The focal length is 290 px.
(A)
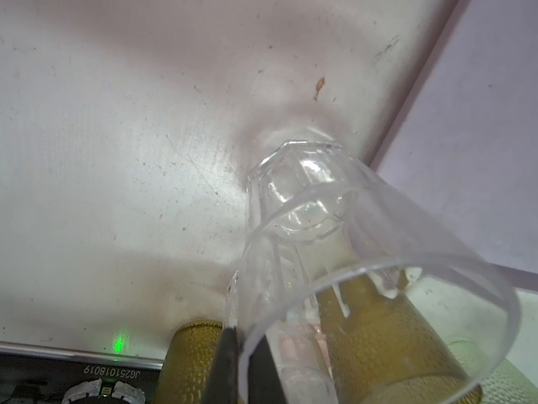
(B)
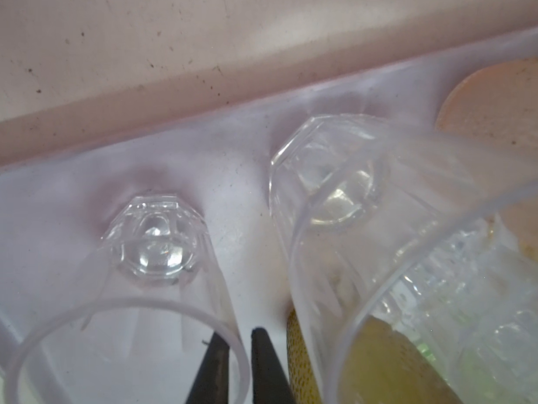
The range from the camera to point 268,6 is 11 centimeters.
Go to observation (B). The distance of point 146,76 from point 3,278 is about 11 centimeters.
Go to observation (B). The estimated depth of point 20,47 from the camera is 9 centimeters.
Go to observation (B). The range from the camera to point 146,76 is 11 centimeters.
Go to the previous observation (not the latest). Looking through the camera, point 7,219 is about 16 centimeters away.
